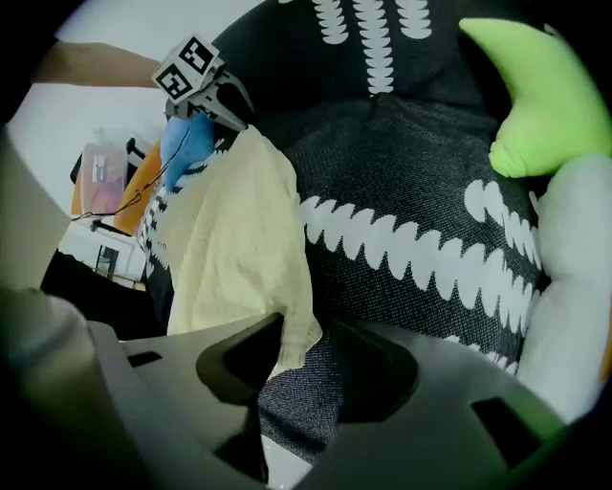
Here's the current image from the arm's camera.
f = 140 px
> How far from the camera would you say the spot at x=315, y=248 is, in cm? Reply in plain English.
Its depth is about 11.8 cm.
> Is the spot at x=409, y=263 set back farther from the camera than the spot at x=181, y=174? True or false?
False.
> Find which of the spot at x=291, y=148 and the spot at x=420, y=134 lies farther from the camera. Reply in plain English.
Probably the spot at x=291, y=148.
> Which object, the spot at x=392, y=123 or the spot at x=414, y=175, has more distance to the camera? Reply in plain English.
The spot at x=392, y=123 is further.
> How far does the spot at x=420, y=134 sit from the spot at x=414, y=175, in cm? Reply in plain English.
It comes to 6.2 cm.
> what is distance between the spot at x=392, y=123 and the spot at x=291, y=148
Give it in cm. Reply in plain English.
12.8 cm or so.
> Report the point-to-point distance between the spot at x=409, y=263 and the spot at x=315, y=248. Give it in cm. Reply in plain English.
They're about 7.0 cm apart.
